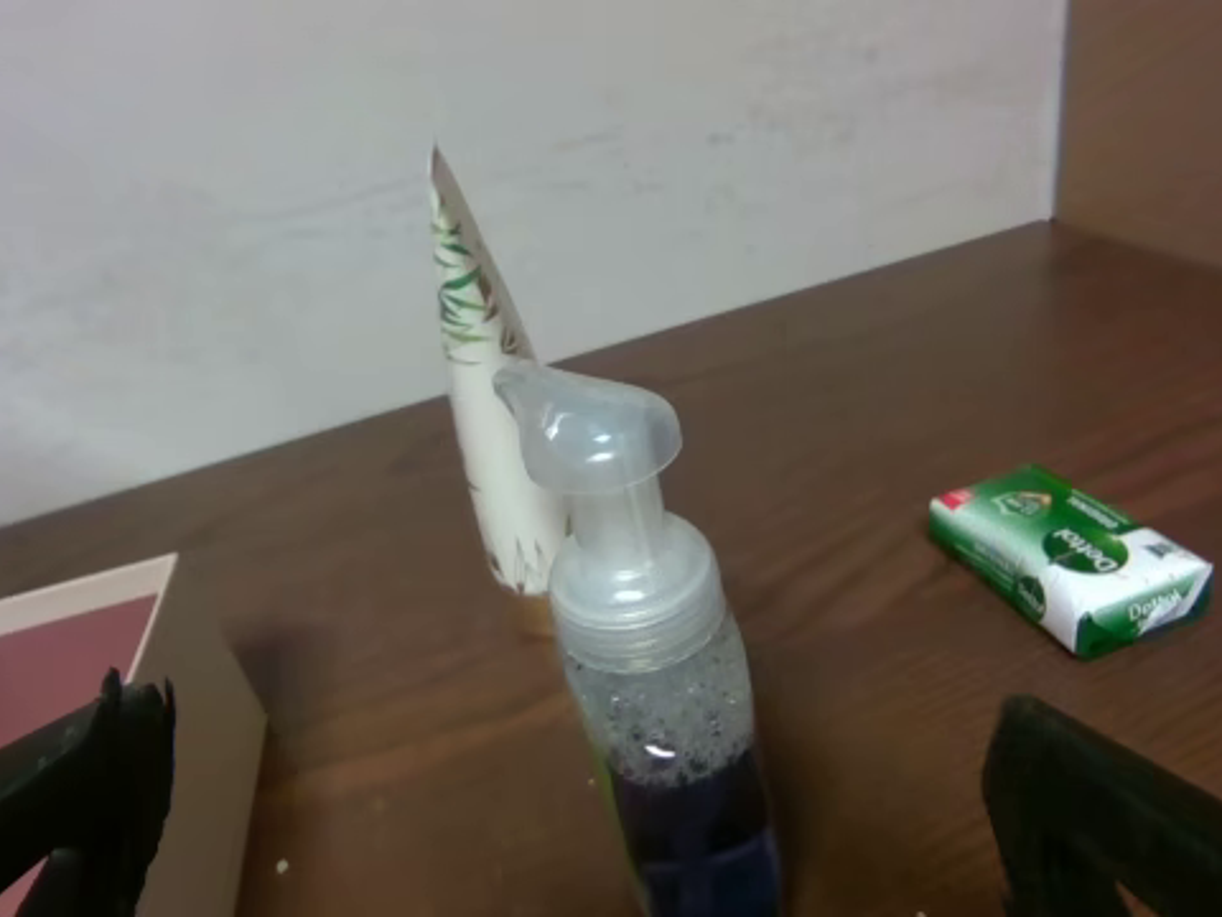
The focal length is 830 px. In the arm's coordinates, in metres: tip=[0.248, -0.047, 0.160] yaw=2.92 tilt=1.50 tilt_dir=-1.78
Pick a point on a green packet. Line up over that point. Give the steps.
Green packet: pixel (1088, 571)
Spot straight below the gripper: below the picture
Offset right in the picture ≈ 0.154 m
Offset up in the picture ≈ 0.177 m
Picture right, in the arm's axes = (cos(yaw), sin(yaw)) = (cos(2.92), sin(2.92)) = (-0.976, 0.220)
Picture up, in the arm's axes = (-sin(yaw), cos(yaw)) = (-0.220, -0.976)
Move = offset right * picture right + offset up * picture up = 0.154 * (-0.976, 0.220) + 0.177 * (-0.220, -0.976) = (-0.189, -0.139) m
Target = tip + move = (0.248, -0.047) + (-0.189, -0.139) = (0.059, -0.186) m
Length of the move = sqrt((-0.189)^2 + (-0.139)^2) = 0.235 m
Already lined up (within 0.02 m)? 0.235 >= 0.02, so no
